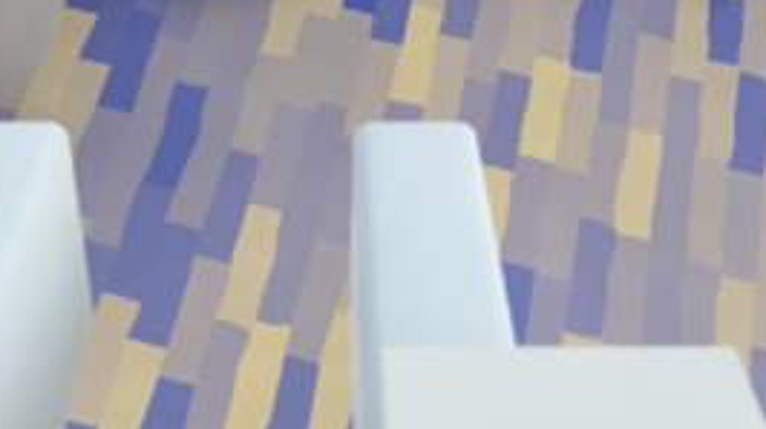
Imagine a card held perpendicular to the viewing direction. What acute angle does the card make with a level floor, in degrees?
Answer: Roughly 24 degrees.
